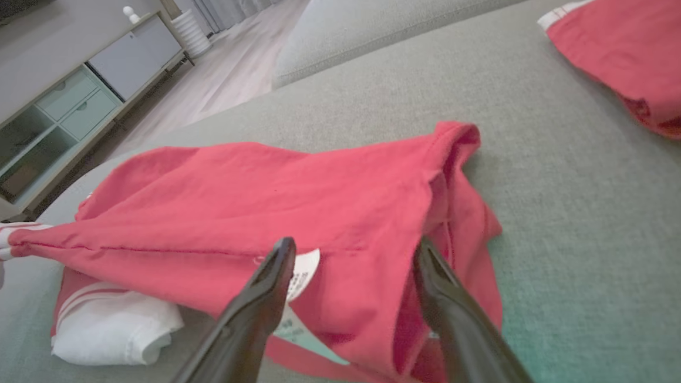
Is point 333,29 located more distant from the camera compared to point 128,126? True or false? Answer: false
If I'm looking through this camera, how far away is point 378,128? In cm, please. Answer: The camera is 22.5 centimetres from point 378,128.
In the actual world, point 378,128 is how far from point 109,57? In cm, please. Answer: I'd say 262.0 centimetres.
